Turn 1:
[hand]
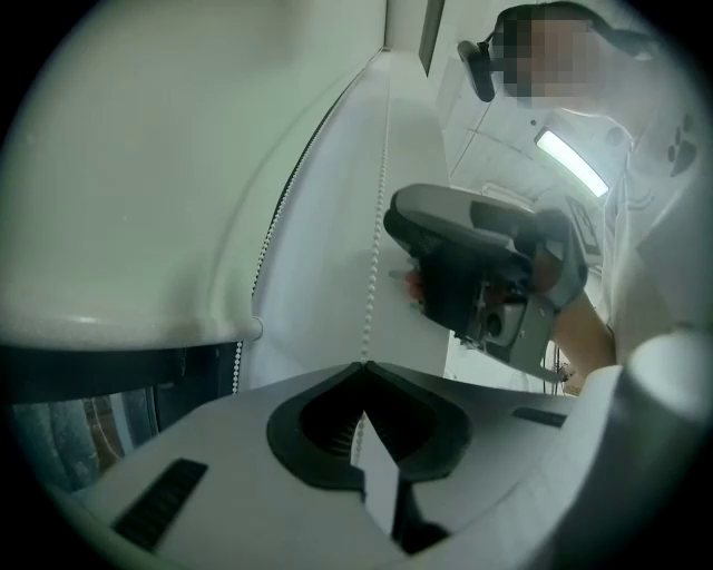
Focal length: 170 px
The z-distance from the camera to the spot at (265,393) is 2.6 in.
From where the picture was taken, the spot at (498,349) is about 3.8 in away.
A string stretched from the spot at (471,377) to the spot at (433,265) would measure 79.2 in.
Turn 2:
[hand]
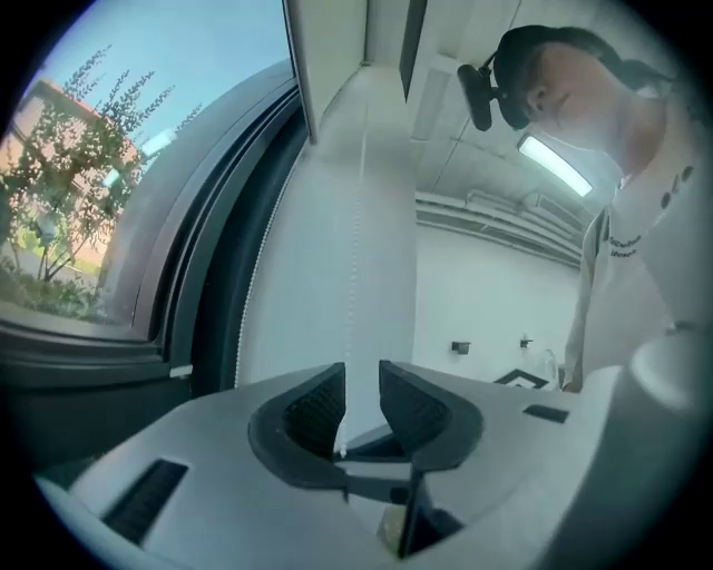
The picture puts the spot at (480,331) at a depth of 65.4 in.
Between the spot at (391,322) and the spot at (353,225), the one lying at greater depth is the spot at (353,225).
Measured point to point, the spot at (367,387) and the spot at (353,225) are 8.7 in apart.
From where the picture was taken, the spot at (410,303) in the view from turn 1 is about 6.7 in away.
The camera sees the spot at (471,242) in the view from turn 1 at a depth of 3.3 in.
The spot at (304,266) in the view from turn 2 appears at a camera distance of 8.8 in.
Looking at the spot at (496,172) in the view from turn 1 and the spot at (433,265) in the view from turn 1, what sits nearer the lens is the spot at (433,265) in the view from turn 1.
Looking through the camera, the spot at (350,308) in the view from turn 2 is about 8.3 in away.
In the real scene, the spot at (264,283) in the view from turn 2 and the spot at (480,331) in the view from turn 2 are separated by 86.2 in, point to point.
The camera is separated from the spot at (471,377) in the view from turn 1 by 56.5 in.
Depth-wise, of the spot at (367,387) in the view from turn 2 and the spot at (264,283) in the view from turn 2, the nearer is the spot at (367,387) in the view from turn 2.
